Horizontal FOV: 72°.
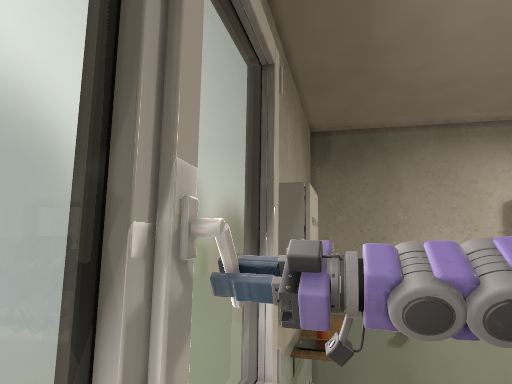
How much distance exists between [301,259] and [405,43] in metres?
1.558

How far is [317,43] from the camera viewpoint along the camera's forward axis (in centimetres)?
159.2

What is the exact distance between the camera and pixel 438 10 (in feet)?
4.444

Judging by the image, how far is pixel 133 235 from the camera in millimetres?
331

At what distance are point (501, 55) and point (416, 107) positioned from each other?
0.666 metres

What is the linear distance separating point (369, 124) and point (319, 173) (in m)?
0.528

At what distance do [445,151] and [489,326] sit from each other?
2.612 meters

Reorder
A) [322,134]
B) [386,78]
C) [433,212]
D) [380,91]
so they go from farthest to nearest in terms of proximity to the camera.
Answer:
[322,134]
[433,212]
[380,91]
[386,78]

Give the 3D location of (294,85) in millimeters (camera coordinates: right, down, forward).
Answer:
(220, -608, 2000)

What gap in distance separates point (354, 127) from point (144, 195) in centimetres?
259.7

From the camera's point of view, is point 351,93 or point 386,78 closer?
point 386,78

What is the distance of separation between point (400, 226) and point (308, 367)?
1.202 meters

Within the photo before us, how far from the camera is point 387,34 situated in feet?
4.971

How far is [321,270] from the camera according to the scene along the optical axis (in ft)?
1.209

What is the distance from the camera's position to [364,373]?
8.273 ft

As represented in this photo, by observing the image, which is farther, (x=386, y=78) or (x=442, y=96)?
(x=442, y=96)

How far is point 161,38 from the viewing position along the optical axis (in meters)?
0.390

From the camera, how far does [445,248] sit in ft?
1.160

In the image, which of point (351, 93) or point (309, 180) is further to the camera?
point (309, 180)

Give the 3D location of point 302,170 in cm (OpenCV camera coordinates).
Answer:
(30.5, -14.1, 229.6)

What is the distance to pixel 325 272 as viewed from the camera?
1.197 feet

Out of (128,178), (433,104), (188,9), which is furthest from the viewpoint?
(433,104)

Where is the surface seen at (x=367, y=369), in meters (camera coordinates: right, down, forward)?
(0.803, 1.278, 2.521)
